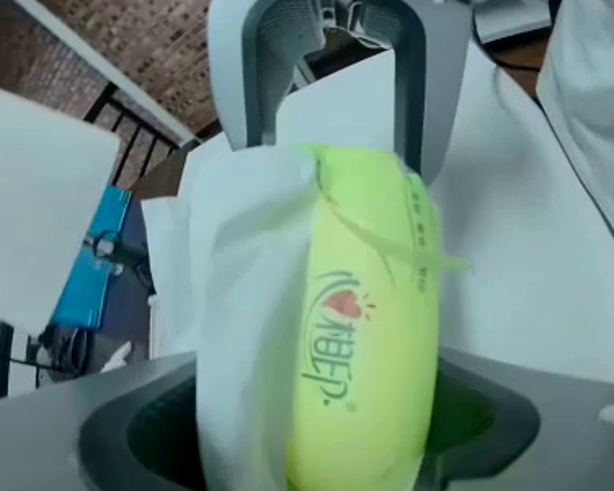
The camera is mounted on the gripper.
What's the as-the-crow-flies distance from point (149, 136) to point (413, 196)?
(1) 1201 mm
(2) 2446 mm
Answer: (2) 2446 mm
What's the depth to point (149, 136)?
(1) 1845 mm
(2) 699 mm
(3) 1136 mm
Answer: (1) 1845 mm
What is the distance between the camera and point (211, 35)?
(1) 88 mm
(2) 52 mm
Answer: (1) 88 mm
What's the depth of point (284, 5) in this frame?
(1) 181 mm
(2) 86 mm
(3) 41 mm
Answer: (2) 86 mm
